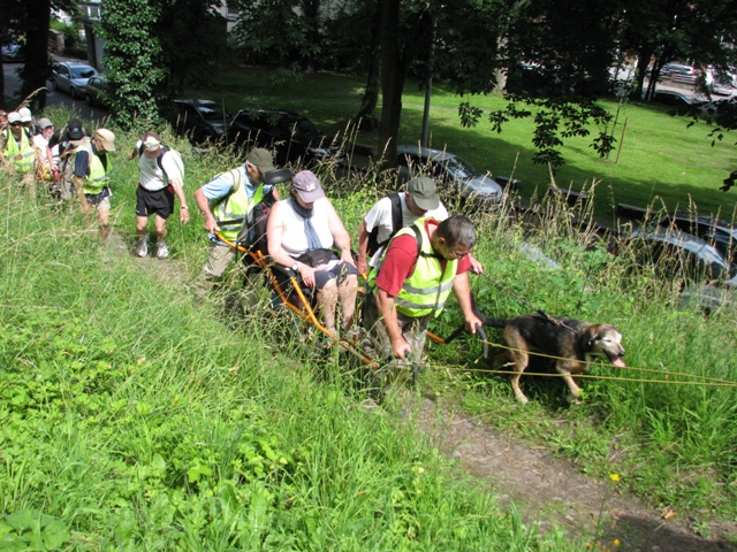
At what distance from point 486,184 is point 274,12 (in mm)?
6079

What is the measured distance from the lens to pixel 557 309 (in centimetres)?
527

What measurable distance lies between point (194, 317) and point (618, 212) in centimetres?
1407

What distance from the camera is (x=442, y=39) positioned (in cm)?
1277

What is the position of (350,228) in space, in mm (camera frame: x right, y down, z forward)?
(-207, -554, 7145)

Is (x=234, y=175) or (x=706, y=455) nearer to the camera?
(x=706, y=455)

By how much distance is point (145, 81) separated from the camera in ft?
51.4

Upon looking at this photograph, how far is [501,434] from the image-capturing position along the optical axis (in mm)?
4441

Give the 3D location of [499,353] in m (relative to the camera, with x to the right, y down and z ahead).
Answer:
(1.06, 0.63, 5.00)

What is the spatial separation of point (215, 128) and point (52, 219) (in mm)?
14338

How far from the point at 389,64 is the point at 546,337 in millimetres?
10531

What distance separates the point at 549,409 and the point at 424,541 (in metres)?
2.11

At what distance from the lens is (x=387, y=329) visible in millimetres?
4008

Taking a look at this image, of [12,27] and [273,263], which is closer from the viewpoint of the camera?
[273,263]

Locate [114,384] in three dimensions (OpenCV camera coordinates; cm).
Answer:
(-145, 62, 352)

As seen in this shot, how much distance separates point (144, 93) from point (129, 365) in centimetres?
1402

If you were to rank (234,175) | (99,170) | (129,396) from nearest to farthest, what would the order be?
(129,396) → (234,175) → (99,170)

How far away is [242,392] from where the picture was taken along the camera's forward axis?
373cm

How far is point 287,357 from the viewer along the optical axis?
413 centimetres

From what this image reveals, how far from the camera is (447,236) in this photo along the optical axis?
386 cm

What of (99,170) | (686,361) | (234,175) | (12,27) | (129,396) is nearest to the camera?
(129,396)

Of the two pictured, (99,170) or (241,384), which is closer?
(241,384)

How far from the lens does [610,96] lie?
13.8m
